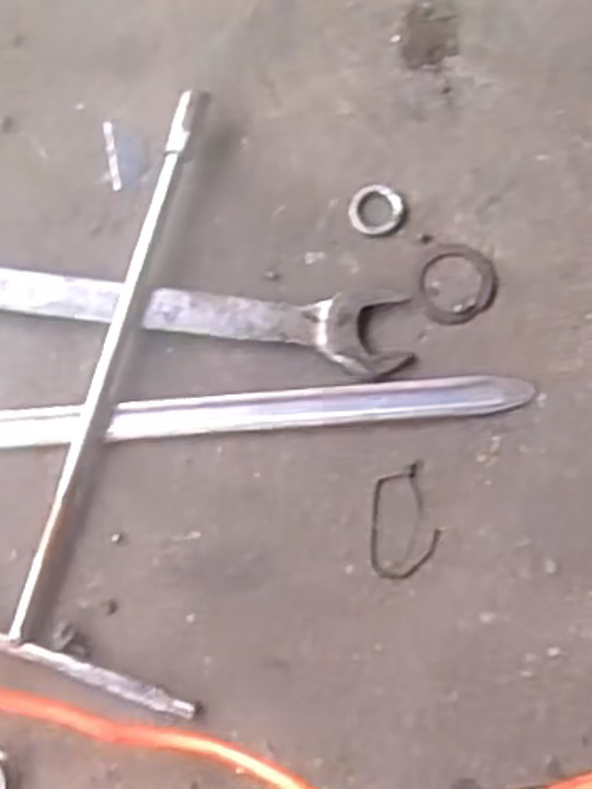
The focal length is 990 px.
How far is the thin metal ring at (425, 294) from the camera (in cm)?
45.3
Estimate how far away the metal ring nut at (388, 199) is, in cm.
46.0
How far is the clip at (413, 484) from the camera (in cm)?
44.3
